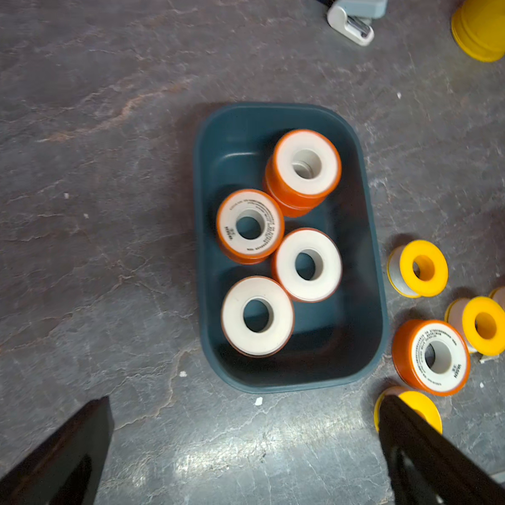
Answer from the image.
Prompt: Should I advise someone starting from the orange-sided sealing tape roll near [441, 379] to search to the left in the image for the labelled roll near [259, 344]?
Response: yes

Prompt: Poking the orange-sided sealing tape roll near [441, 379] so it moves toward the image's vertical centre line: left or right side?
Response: right

